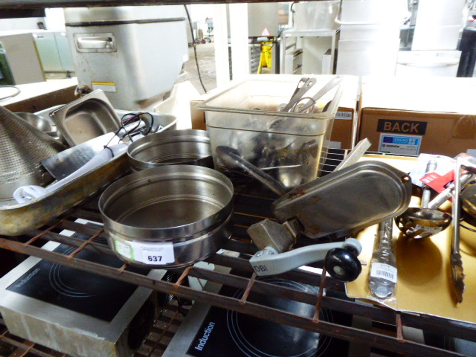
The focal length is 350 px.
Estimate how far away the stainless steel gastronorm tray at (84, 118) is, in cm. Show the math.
Opposite edges: (60, 133), (113, 107)
Physical size parallel to the image plane ~ 14.4 cm
Apparent size = sqrt((113 - 60)**2 + (133 - 107)**2) = 59 px
Distance from the camera = focal length * physical size / apparent size = 350 * 14.4 / 59 = 85.4 cm
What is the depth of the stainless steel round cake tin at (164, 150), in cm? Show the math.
Opposite edges: (127, 151), (210, 148)
Physical size parallel to the image plane ~ 18.4 cm
Apparent size = sqrt((210 - 127)**2 + (151 - 148)**2) = 83 px
Distance from the camera = focal length * physical size / apparent size = 350 * 18.4 / 83 = 77.6 cm
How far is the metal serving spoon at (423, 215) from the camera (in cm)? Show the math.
Opposite edges: (436, 161), (398, 228)
Physical size parallel to the image plane ~ 11.2 cm
Apparent size = sqrt((436 - 398)**2 + (228 - 161)**2) = 77 px
Distance from the camera = focal length * physical size / apparent size = 350 * 11.2 / 77 = 50.9 cm
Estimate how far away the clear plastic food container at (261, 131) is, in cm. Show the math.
Opposite edges: (197, 106), (338, 106)
Physical size parallel to the image plane ~ 24.5 cm
Apparent size = 338 - 197 = 141 px
Distance from the camera = focal length * physical size / apparent size = 350 * 24.5 / 141 = 60.8 cm
